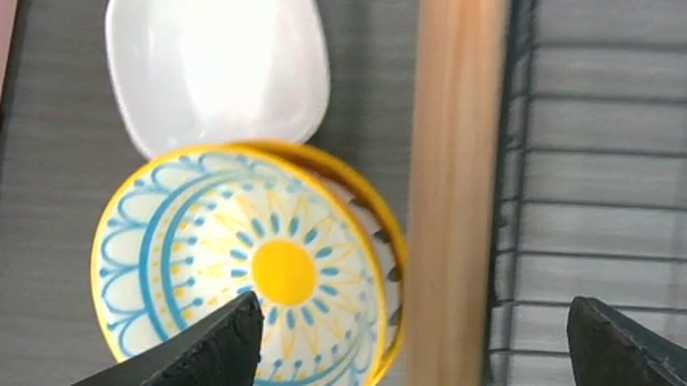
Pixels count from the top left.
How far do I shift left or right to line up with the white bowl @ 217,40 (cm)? 10.5 cm to the left
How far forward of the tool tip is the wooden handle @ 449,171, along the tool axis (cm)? 1.1 cm
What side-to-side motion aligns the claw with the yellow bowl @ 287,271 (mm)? 61 mm to the left
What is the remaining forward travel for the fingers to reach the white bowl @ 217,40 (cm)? 19.0 cm
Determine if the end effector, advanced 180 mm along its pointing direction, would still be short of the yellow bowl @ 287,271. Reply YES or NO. NO
